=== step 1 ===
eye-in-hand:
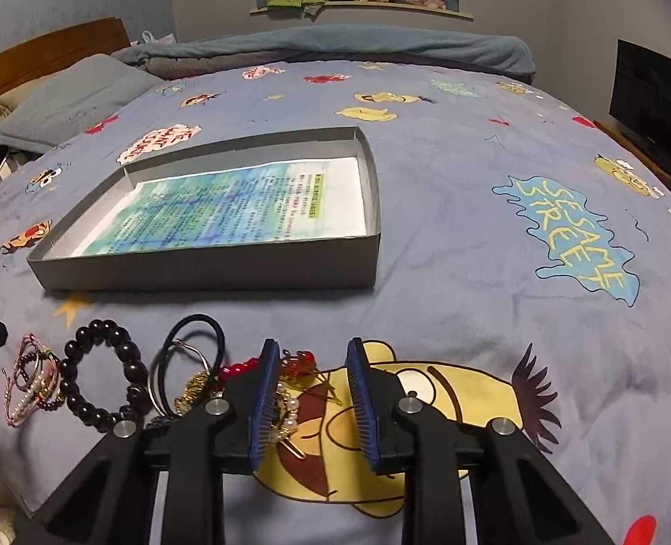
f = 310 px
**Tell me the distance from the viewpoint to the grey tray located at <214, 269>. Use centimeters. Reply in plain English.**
It's 16.2 centimeters away.

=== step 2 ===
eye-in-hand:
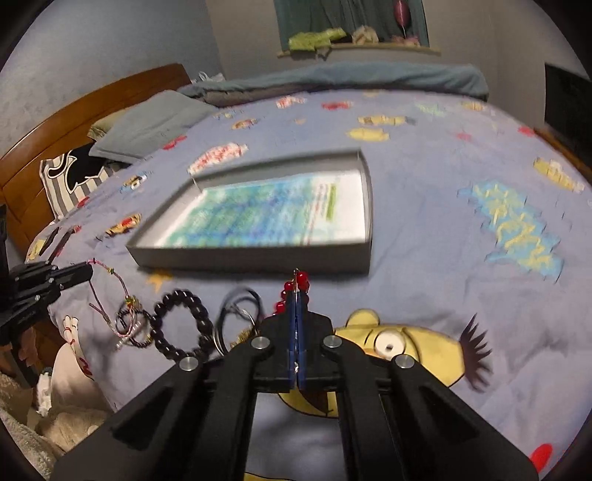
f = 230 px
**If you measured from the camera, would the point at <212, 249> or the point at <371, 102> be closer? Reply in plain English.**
The point at <212, 249> is closer.

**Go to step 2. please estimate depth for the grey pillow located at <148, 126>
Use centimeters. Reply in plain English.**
Close to 82.4 centimeters.

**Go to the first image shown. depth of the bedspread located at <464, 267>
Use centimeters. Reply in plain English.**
Somewhere near 18.4 centimeters.

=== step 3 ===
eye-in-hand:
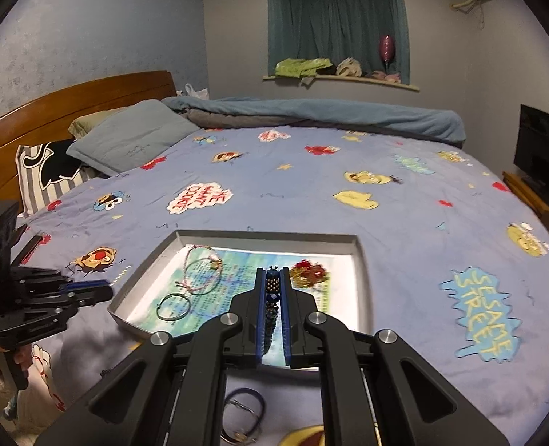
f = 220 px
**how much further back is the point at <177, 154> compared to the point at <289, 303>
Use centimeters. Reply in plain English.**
I'd say 74.6 centimeters.

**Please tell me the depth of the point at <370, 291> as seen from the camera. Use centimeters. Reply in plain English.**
Estimated at 20.9 centimeters.

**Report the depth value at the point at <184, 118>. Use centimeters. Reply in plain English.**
The depth is 119.7 centimeters.

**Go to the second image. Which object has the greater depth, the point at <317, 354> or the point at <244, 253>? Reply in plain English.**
Farther: the point at <244, 253>

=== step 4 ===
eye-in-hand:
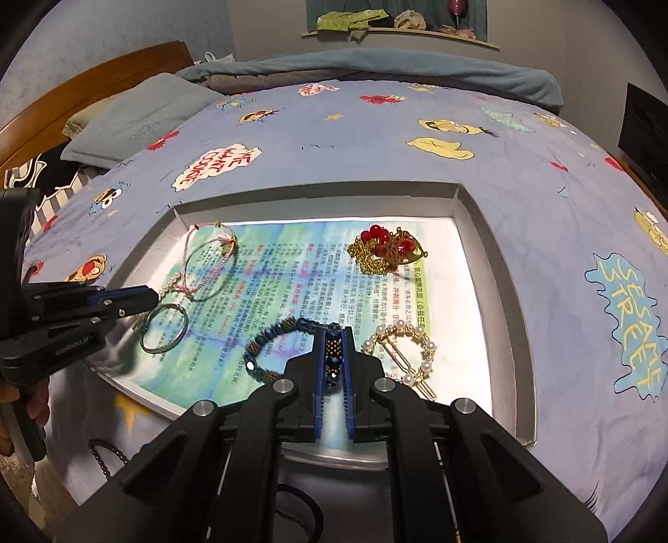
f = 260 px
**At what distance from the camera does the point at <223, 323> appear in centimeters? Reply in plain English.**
Estimated at 16.5 centimeters.

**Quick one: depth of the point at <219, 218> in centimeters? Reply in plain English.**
About 24.4 centimeters.

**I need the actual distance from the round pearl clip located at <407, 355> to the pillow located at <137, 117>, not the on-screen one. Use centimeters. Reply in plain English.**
Looks like 108.5 centimeters.

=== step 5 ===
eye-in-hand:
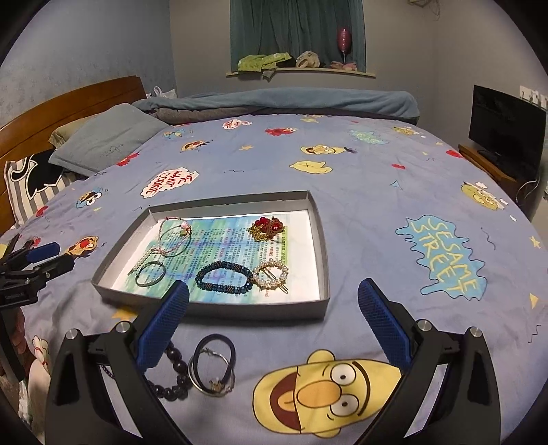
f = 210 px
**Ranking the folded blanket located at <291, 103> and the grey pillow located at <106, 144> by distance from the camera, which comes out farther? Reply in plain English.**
My answer is the folded blanket.

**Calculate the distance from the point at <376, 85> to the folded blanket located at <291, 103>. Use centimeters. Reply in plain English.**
The distance is about 147.3 centimeters.

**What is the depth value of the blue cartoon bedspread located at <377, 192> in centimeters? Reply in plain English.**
Roughly 36.1 centimeters.

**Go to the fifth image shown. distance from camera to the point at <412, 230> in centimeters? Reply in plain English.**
Estimated at 26.7 centimeters.

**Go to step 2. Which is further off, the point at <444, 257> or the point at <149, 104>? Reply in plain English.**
I'd go with the point at <149, 104>.

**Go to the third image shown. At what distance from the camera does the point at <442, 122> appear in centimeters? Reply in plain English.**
It's about 83.4 centimeters away.

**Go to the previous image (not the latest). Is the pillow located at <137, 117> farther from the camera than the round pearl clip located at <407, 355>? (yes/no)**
yes

